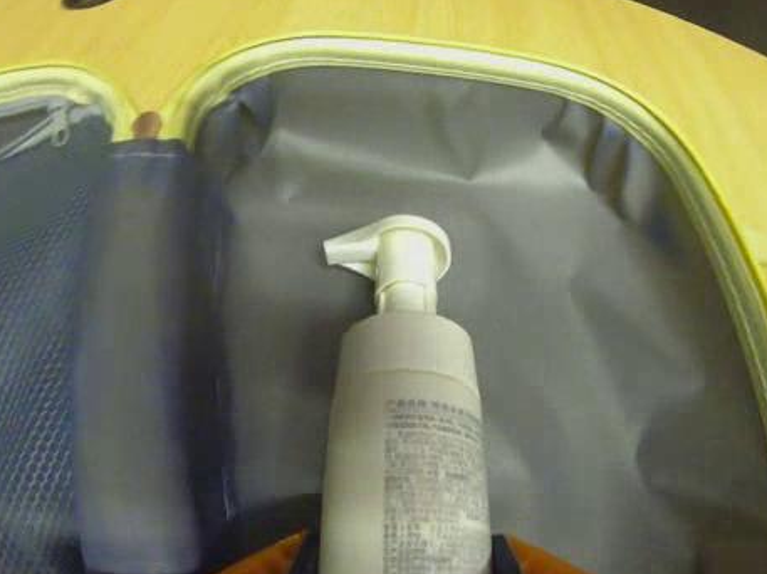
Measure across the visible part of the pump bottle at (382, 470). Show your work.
Real size ≈ 4.3 cm
Endpoints: (324, 470), (485, 470)
Size in the image = 485 − 324 = 161 px
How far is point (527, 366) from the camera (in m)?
0.217
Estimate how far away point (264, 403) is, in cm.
18.7
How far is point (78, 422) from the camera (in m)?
0.119
